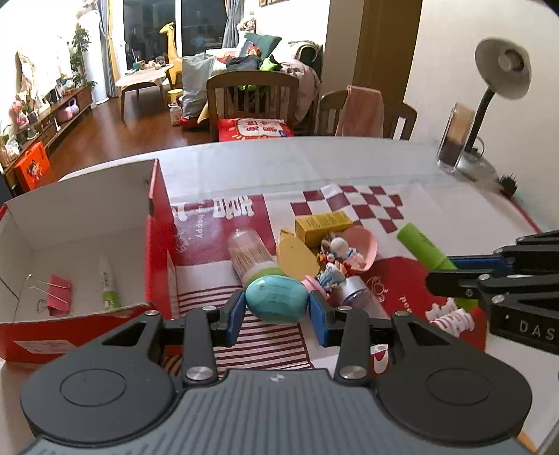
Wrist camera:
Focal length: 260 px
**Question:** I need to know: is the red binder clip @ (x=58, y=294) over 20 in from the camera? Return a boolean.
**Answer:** False

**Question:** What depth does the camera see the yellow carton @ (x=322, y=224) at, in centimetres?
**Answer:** About 33.2 cm

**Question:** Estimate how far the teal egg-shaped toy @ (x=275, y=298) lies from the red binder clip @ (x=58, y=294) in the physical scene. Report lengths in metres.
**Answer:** About 0.294 m

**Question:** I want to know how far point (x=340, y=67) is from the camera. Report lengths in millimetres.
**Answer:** About 1765 mm

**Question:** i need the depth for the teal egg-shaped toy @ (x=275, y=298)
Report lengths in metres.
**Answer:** About 0.147 m

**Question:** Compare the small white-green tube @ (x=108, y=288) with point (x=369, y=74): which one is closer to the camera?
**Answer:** The small white-green tube @ (x=108, y=288)

